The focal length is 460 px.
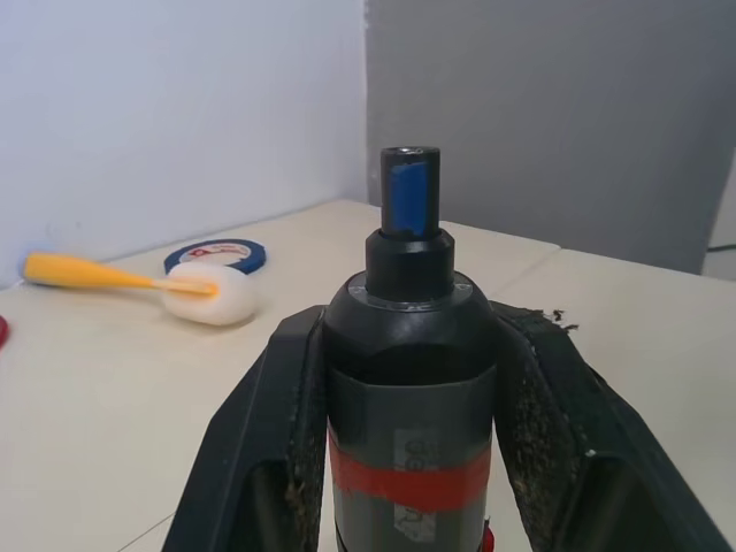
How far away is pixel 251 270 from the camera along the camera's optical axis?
19.68 inches

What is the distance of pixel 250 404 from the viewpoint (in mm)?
66

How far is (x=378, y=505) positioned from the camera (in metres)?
0.09

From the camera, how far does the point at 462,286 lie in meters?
0.09

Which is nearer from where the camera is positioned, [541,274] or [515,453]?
[515,453]

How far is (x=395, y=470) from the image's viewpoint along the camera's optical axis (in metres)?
0.08

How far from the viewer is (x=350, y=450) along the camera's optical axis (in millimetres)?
85

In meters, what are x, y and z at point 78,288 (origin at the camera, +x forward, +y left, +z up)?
(0.466, 0.300, -0.010)

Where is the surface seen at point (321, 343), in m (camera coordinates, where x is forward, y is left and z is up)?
(0.083, 0.009, -0.012)

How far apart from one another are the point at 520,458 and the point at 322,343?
1.56 inches

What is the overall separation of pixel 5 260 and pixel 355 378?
54.8cm

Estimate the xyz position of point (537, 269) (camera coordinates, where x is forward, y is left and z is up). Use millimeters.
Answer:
(484, -181, 9)

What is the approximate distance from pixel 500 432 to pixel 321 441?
3.4 cm

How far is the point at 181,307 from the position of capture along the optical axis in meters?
0.38

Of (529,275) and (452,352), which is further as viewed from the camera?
(529,275)

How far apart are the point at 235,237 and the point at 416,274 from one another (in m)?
0.59

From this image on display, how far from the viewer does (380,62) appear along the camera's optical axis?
761 millimetres

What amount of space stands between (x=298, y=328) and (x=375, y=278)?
0.02 meters

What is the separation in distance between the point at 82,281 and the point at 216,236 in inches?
8.35

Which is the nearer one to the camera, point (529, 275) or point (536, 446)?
point (536, 446)

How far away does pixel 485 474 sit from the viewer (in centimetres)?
9.1
